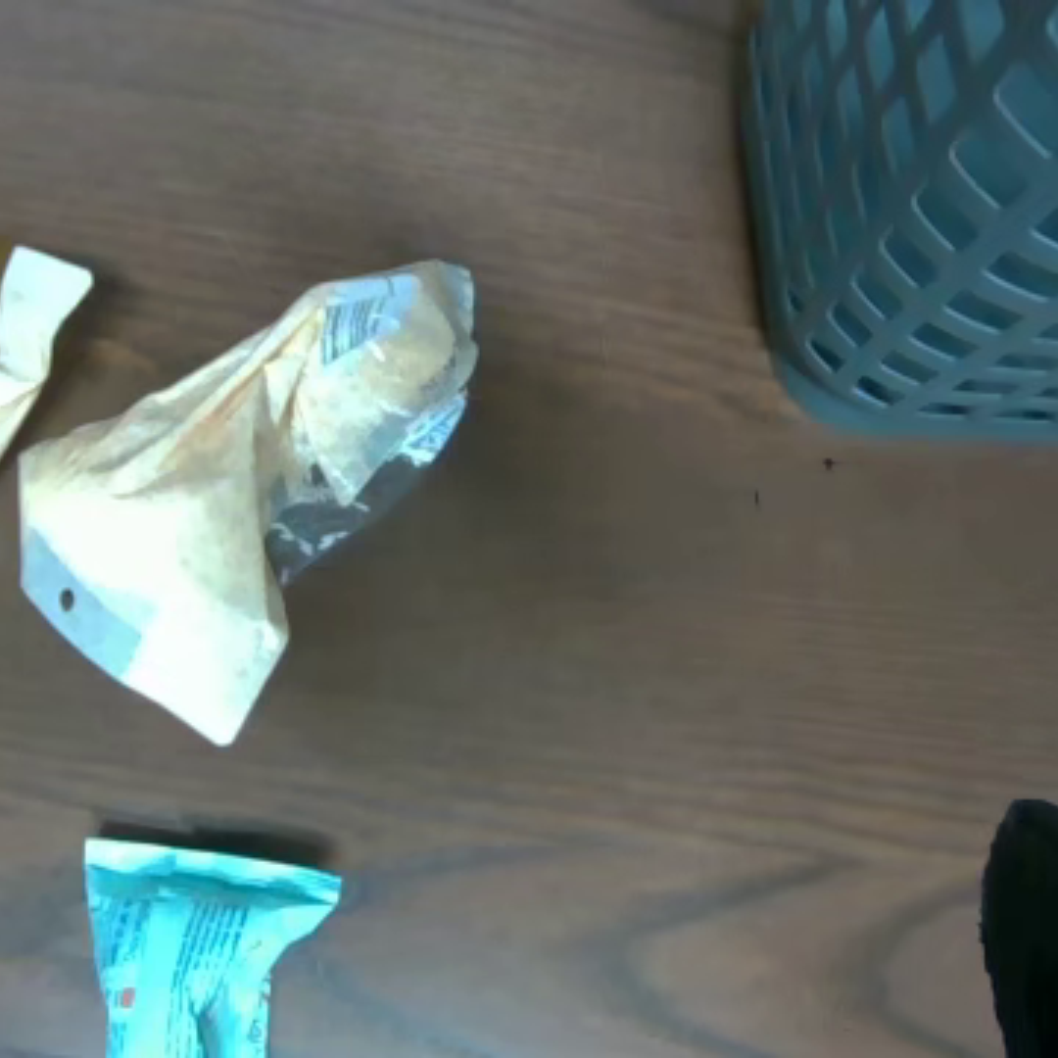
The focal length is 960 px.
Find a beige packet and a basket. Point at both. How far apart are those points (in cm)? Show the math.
Beige packet: at (186, 501), depth: about 31.5 cm
Basket: at (1047, 166), depth: about 23.8 cm
Gap across the image: about 24.9 cm
Depth gap = 31.5 - 23.8 = 7.7 cm
Total distance = sqrt(gap across the image^2 + depth gap^2) = sqrt(24.9^2 + 7.7^2) = 26.1 cm
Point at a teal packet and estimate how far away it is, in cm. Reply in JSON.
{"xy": [198, 912], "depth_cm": 29.3}
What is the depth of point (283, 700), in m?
0.357
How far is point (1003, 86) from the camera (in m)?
0.237
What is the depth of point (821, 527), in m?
0.399
